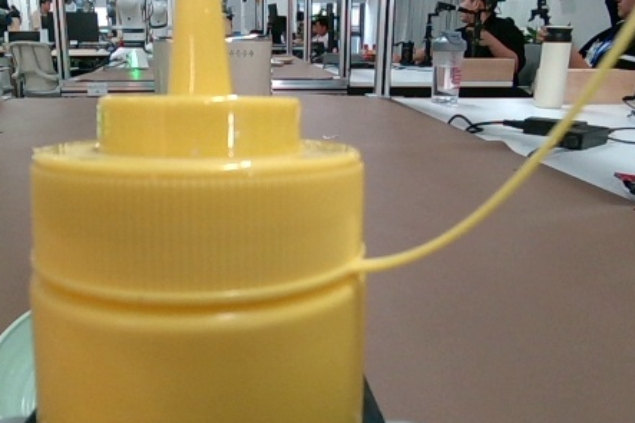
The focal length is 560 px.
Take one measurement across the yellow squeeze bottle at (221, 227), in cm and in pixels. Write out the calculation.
Actual span ≈ 5.5 cm
Endpoints: (33, 227), (361, 227)
Span in pixels = 361 - 33 = 328 px
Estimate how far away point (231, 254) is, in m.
0.083
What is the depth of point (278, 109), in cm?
9.2
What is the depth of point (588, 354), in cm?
33.4
